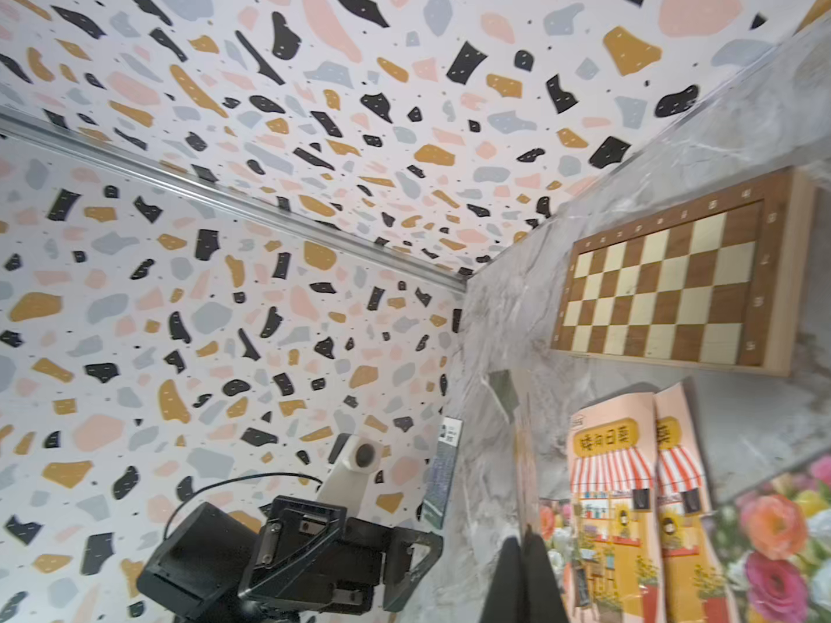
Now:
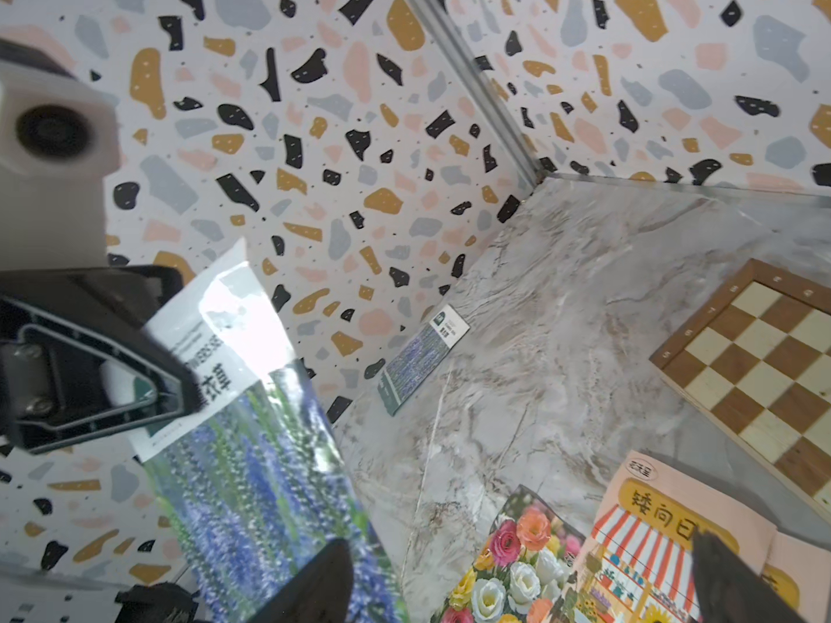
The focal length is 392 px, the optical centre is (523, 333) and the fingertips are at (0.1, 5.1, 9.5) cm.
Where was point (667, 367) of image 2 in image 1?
[560, 345]
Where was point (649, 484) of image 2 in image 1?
[584, 428]
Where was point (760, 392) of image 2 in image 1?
[603, 318]
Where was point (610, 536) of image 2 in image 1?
[580, 482]
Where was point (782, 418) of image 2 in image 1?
[617, 323]
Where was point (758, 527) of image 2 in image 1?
[643, 400]
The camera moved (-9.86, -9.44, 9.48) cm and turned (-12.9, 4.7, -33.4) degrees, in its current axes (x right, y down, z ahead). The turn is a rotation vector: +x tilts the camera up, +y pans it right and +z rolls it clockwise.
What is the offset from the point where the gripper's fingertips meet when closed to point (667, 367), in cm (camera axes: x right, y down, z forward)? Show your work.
Match in image 1: (560, 345)
Lens distortion: small
Corrected for the turn = (560, 345) rotated by (12.9, -4.7, 33.4) degrees = (542, 270)
Disparity in x = 542 - 667 = -125 px
Pixels from centre = 542 - 523 = 19 px
Depth = (focal length * move right - pixels from centre * move ahead) / disparity = (392 * (-9.86) - 19 * 9.48) / (-125) = (-3865.12 - 180.12) / (-125) = -4045.24 / (-125) = 32.4 cm
Right of the camera = (x - centre x) * depth / focal length = (667 - 523) * 32.4 / 392 = 11.9 cm
Down from the camera = (y - centre y) * depth / focal length = (367 - 333) * 32.4 / 392 = 2.8 cm
From the fingertips = (right, down, depth) - fingertips = (11.9, 2.8, 32.4) - (0.1, 5.1, 9.5) = (11.8, -2.3, 22.9) cm
Between the fingers? no
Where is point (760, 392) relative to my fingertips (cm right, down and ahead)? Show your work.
Match in image 1: (603, 318)
Lens distortion: small
Corrected for the turn = (603, 318) rotated by (12.9, -4.7, 33.4) degrees = (593, 272)
Disparity in x = 593 - 760 = -167 px
Pixels from centre = 593 - 523 = 70 px
Depth = (focal length * move right - pixels from centre * move ahead) / disparity = (392 * (-9.86) - 70 * 9.48) / (-167) = (-3865.12 - 663.6) / (-167) = -4528.72 / (-167) = 27.1 cm
Right of the camera ≈ 16.5 cm
Down from the camera ≈ 3.8 cm
From the fingertips = (right, down, depth) - fingertips = (16.5, 3.8, 27.1) - (0.1, 5.1, 9.5) = (16.4, -1.3, 17.6) cm
Between the fingers? no
